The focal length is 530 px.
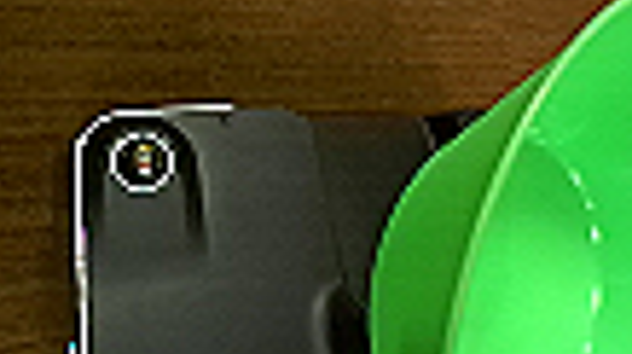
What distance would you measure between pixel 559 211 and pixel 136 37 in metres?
0.61

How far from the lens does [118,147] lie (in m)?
0.47

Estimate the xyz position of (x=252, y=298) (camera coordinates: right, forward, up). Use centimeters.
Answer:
(-5.6, 46.8, -10.8)

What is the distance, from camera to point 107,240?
44.6 centimetres

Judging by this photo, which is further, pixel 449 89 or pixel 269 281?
pixel 449 89

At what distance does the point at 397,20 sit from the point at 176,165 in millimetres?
551

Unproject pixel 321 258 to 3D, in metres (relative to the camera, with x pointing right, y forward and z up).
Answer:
(0.006, 0.504, -0.078)

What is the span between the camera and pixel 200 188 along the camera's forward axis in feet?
1.60

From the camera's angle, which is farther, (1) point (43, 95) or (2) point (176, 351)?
(1) point (43, 95)

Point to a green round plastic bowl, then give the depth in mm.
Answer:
[617,200], 181 mm

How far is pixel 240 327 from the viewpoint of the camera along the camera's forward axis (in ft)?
1.50

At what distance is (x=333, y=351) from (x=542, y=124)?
1.163ft

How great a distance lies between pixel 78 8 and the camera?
684mm

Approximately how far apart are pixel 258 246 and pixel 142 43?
339 mm

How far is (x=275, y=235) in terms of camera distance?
0.50m

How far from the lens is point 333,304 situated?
488mm

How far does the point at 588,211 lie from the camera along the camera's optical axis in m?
0.18
